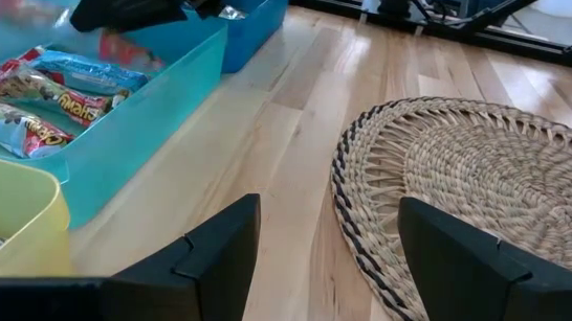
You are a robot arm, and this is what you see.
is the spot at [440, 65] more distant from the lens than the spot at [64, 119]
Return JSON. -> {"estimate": true}
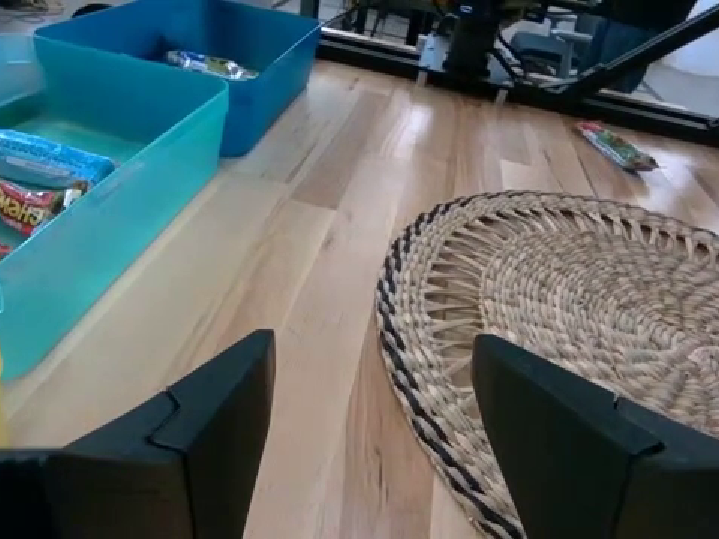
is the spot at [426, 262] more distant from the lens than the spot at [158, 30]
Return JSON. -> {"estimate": false}
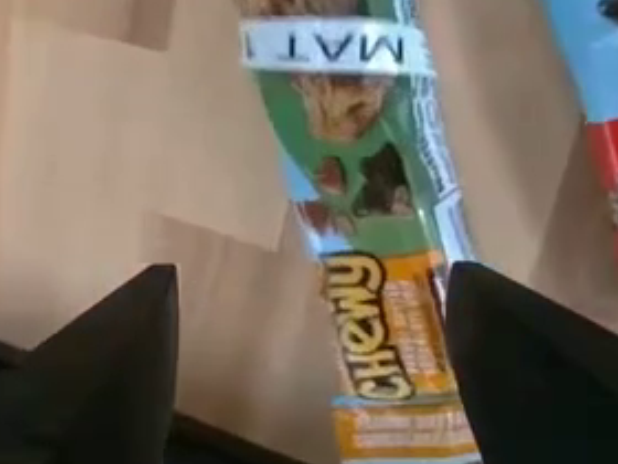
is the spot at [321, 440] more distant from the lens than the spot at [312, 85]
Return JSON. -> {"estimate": true}
